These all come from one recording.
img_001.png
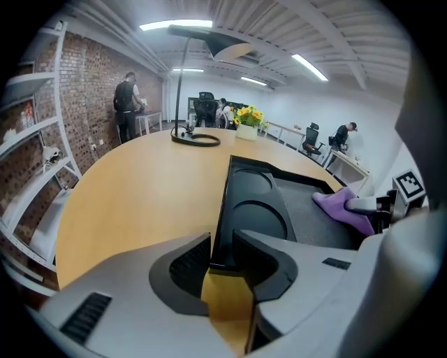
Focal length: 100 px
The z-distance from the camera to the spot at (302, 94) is 275.7cm.
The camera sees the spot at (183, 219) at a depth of 14.6cm.
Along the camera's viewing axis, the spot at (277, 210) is 15.3cm out.
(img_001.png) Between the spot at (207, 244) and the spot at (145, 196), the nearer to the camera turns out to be the spot at (207, 244).
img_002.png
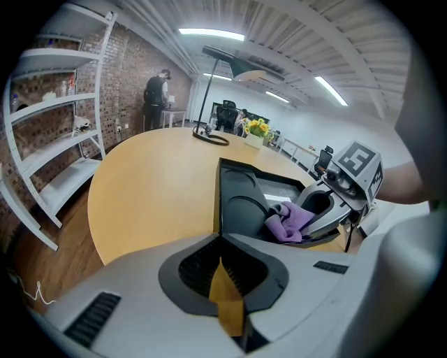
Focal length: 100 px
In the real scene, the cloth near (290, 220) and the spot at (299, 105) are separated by 613.7cm, point to point.
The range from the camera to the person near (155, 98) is 168.9cm.
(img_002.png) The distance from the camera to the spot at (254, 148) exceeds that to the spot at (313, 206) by 48.4cm.
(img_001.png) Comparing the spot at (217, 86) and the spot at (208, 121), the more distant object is the spot at (217, 86).
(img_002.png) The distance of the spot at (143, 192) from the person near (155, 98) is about 260.1cm.
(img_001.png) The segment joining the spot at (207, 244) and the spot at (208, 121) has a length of 214.8cm.
